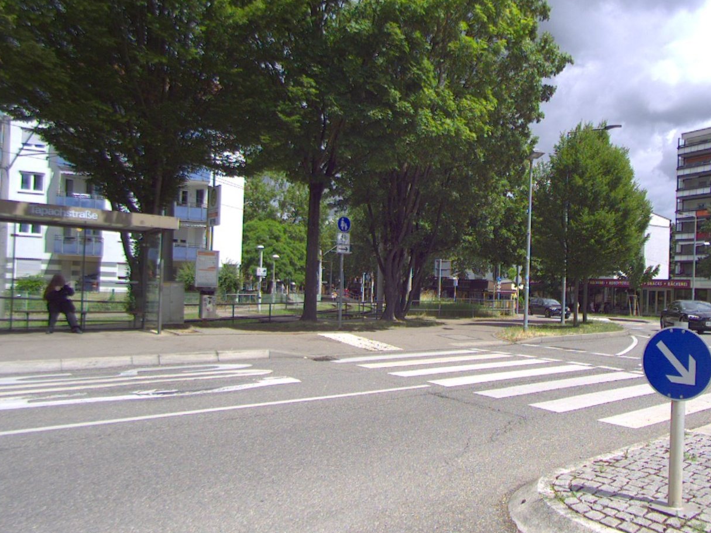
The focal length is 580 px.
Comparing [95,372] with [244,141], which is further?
[244,141]

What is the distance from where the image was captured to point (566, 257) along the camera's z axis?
2036 centimetres

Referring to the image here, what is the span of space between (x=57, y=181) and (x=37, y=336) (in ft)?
106

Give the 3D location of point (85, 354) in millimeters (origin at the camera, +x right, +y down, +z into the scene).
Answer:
(-4241, 1338, 9558)

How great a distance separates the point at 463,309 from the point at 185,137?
22.9 metres

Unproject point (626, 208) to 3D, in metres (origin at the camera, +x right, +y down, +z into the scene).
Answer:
(9.35, -1.94, 19.12)

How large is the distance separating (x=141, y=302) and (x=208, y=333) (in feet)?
7.38

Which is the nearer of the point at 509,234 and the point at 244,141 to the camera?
the point at 244,141

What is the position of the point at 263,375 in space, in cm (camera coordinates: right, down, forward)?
(-134, 156, 870)

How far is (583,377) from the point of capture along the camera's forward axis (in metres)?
8.89

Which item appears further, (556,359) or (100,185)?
(100,185)

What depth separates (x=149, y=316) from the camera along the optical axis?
577 inches

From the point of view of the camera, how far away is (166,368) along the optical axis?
30.1 ft

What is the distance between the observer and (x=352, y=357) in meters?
11.3

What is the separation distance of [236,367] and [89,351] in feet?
7.94

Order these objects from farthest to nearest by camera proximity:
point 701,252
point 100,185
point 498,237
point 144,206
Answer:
1. point 701,252
2. point 498,237
3. point 144,206
4. point 100,185

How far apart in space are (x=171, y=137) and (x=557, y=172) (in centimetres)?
1280

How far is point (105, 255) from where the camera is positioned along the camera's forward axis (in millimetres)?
41049

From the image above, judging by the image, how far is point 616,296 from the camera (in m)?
58.3

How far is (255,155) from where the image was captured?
16782 mm

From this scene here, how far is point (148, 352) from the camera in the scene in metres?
10.00

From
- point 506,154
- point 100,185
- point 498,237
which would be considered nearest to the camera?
point 100,185

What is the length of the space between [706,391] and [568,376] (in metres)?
2.00
